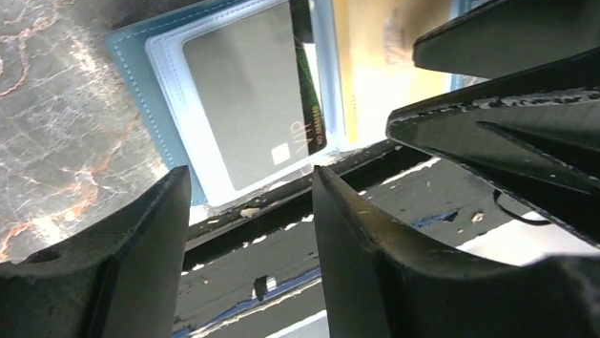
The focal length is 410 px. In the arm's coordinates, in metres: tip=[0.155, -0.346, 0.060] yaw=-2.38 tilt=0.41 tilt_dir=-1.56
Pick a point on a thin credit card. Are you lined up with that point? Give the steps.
Thin credit card: at (391, 2)
Where the gripper would land: (225, 119)
Error right in the picture ≈ 0.073 m
Error up in the picture ≈ 0.046 m
Picture right, in the arm's axes = (cos(yaw), sin(yaw)) = (cos(-2.38), sin(-2.38)) = (-0.724, -0.690)
Picture up, in the arm's axes = (-sin(yaw), cos(yaw)) = (0.690, -0.724)
Move = error right × picture right + error up × picture up = 0.073 × (-0.724, -0.690) + 0.046 × (0.690, -0.724) = (-0.021, -0.084) m
Target = tip + move = (0.155, -0.346) + (-0.021, -0.084) = (0.134, -0.430) m
Distance to move = √((-0.021)² + (-0.084)²) = 0.087 m
Lined up (within 0.02 m)? 0.087 ≥ 0.02, so no
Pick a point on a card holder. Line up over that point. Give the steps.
Card holder: at (217, 61)
Where the gripper would land: (225, 119)
Error right in the picture ≈ -0.002 m
Error up in the picture ≈ 0.028 m
Picture right, in the arm's axes = (cos(yaw), sin(yaw)) = (cos(-2.38), sin(-2.38)) = (-0.724, -0.690)
Picture up, in the arm's axes = (-sin(yaw), cos(yaw)) = (0.690, -0.724)
Move = error right × picture right + error up × picture up = -0.002 × (-0.724, -0.690) + 0.028 × (0.690, -0.724) = (0.021, -0.019) m
Target = tip + move = (0.155, -0.346) + (0.021, -0.019) = (0.176, -0.365) m
Distance to move = √(0.021² + (-0.019)²) = 0.028 m
Lined up before the move (within 0.02 m)? 0.028 ≥ 0.02, so no
